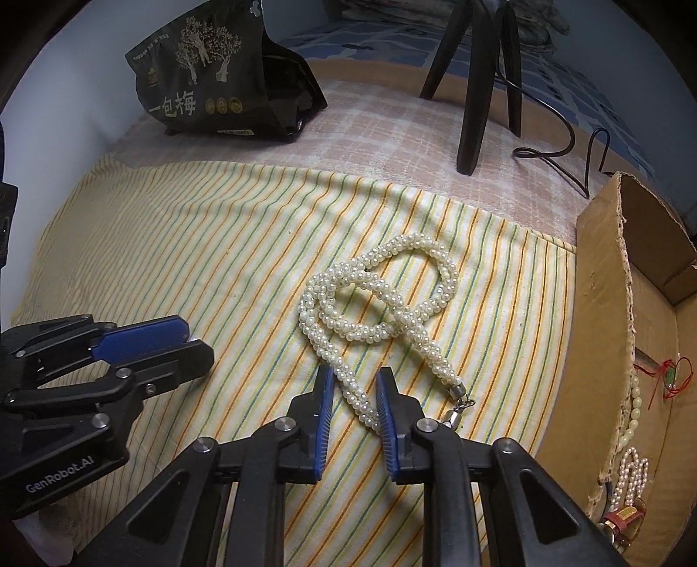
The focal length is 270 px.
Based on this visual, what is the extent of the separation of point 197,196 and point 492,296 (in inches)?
8.51

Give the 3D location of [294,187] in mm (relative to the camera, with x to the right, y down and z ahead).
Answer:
(-38, -77, 166)

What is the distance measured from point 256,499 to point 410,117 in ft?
0.909

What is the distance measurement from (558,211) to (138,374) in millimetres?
278

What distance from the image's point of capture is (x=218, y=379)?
0.125 metres

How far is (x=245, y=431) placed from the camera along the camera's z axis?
0.114 metres

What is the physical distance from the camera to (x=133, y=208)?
18.3cm

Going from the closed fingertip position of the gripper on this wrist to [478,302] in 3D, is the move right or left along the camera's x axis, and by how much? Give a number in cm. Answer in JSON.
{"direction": "right", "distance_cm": 6.6}

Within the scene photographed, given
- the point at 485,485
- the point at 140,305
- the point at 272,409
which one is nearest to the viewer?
the point at 485,485

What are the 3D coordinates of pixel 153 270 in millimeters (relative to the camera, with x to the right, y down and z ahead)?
(-143, -24, 155)

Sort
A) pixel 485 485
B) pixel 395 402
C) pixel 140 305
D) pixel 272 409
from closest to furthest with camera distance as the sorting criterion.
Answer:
pixel 485 485
pixel 395 402
pixel 272 409
pixel 140 305

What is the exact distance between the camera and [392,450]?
0.232 ft

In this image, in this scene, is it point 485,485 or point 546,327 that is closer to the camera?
point 485,485

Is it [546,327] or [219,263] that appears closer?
[546,327]

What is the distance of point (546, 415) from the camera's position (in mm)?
104

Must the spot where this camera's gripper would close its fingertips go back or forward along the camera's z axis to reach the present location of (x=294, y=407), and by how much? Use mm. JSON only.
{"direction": "back", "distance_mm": 37}

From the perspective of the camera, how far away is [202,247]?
0.512 feet

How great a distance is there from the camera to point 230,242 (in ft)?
0.509

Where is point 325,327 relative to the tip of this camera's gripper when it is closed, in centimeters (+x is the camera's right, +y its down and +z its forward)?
(-1.3, -2.5, 0.3)

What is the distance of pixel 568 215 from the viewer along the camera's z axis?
0.152 meters

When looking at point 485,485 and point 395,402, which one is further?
point 395,402

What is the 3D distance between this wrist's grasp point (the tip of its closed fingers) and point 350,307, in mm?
35

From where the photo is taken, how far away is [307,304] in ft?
0.437

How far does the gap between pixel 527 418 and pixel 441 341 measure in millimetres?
63

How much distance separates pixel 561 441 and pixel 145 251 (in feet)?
0.940

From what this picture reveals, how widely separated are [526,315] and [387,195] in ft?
0.352

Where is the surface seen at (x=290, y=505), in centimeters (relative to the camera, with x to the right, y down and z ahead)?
(-2.9, 9.7, 10.0)
